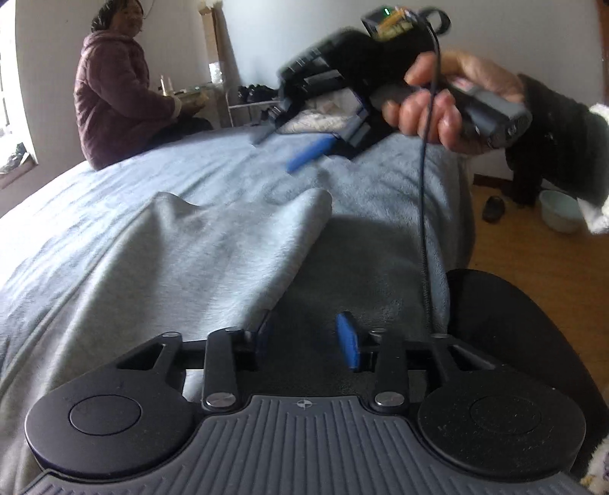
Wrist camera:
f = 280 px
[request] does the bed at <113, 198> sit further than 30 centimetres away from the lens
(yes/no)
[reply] Yes
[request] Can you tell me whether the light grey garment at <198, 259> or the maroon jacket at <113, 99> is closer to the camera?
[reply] light grey garment
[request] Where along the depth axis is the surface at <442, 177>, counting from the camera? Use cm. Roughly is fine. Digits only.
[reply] 32
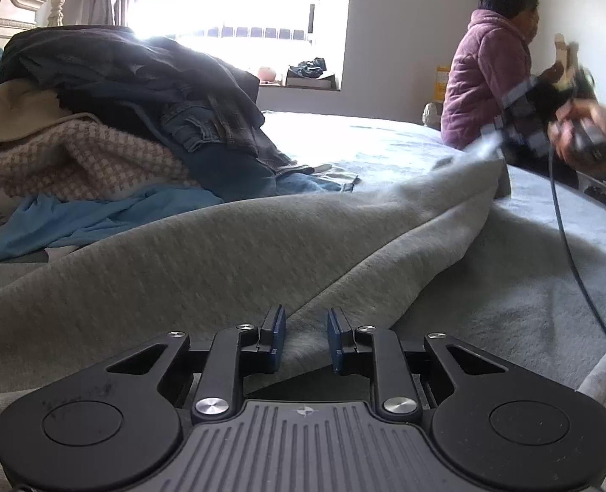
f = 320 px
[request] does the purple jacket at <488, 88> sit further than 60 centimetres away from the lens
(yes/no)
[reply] Yes
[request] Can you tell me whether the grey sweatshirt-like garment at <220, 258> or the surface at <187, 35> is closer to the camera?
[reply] grey sweatshirt-like garment at <220, 258>
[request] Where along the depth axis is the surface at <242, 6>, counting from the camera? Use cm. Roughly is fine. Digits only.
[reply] 214
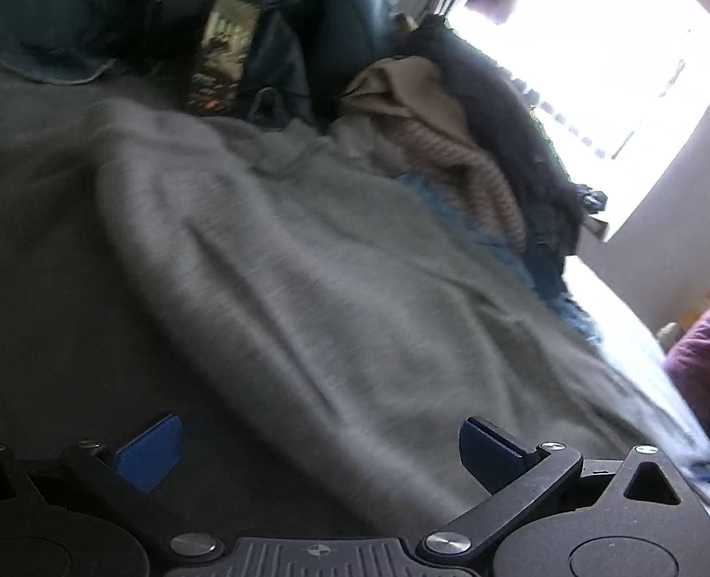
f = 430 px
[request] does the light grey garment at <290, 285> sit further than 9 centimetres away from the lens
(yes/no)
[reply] Yes
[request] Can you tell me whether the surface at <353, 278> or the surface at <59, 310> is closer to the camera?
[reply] surface at <59, 310>
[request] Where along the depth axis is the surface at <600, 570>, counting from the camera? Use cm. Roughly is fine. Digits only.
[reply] 5
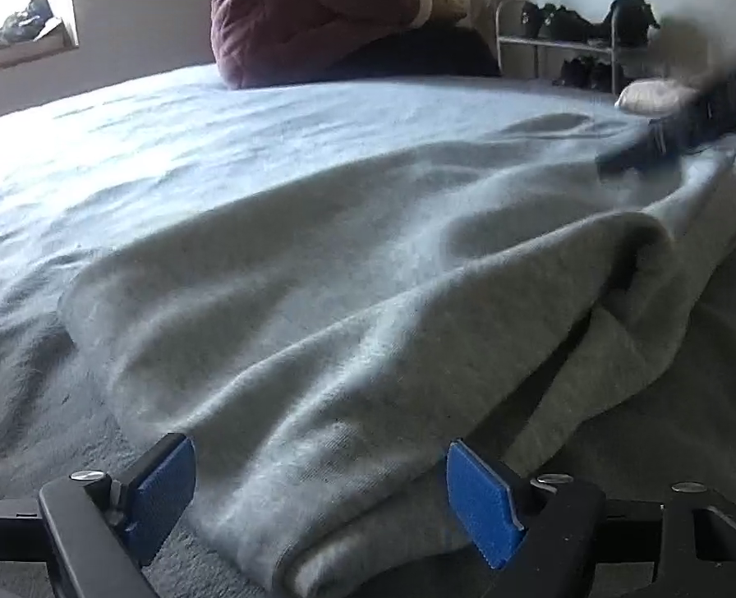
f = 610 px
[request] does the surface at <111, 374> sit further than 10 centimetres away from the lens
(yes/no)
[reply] Yes
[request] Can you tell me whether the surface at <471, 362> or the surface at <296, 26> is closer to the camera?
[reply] surface at <471, 362>
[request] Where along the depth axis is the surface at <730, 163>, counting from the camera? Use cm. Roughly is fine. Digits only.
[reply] 36
